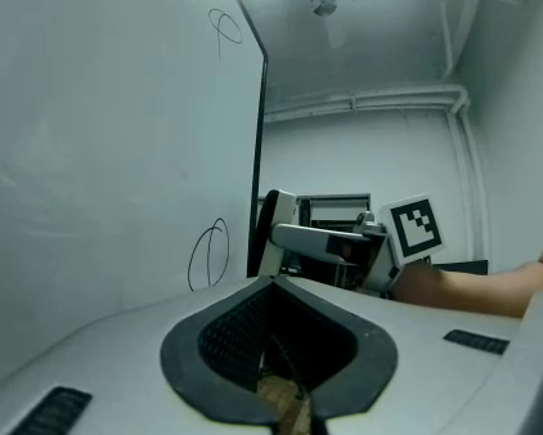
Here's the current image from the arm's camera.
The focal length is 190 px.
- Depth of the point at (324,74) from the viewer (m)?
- About 2.2 meters
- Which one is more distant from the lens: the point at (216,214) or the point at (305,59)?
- The point at (305,59)
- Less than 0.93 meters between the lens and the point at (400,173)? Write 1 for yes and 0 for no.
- 0
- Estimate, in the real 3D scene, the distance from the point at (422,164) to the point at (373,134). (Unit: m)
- About 0.7 meters
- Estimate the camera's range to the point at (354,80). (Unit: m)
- About 2.2 meters
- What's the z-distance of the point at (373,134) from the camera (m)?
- About 2.1 meters
